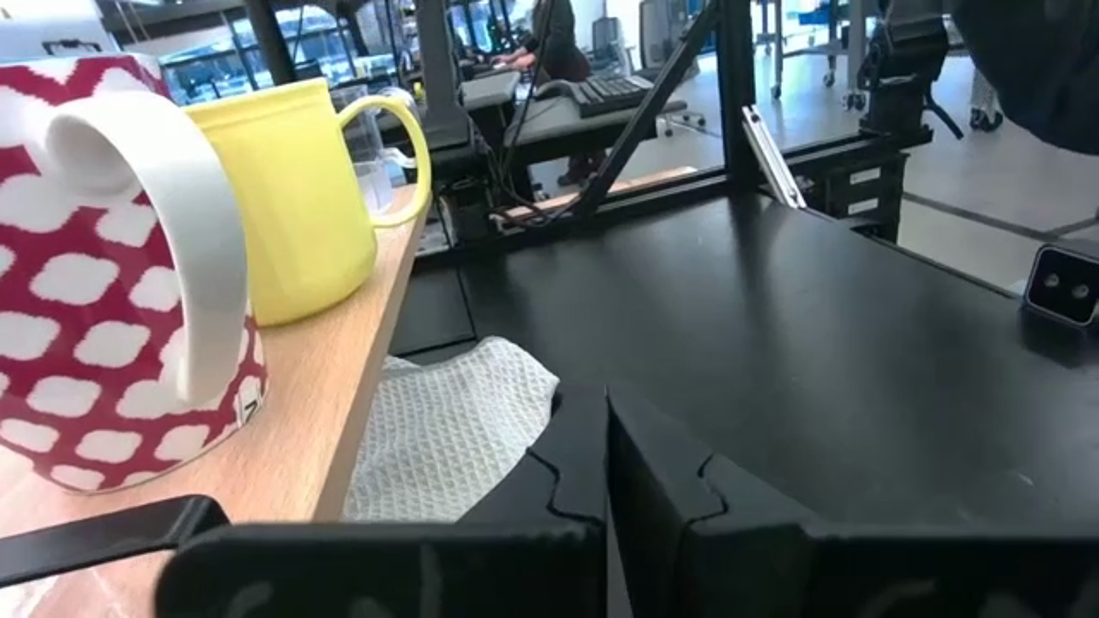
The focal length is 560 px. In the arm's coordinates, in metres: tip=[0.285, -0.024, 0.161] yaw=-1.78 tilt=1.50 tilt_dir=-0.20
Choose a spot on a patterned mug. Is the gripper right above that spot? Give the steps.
Patterned mug: at (103, 294)
Spot straight below the gripper: below the picture
Offset right in the picture: about -0.110 m
Offset up in the picture: about 0.028 m
Picture right, in the arm's axes = (cos(yaw), sin(yaw)) = (cos(-1.78), sin(-1.78)) = (-0.208, -0.978)
Picture up, in the arm's axes = (-sin(yaw), cos(yaw)) = (0.978, -0.208)
Move = offset right * picture right + offset up * picture up = -0.110 * (-0.208, -0.978) + 0.028 * (0.978, -0.208) = (0.050, 0.102) m
Target = tip + move = (0.285, -0.024) + (0.050, 0.102) = (0.335, 0.078) m
Distance to move = sqrt(0.050^2 + 0.102^2) = 0.114 m
Lined up (within 0.02 m)? 0.114 >= 0.02, so no
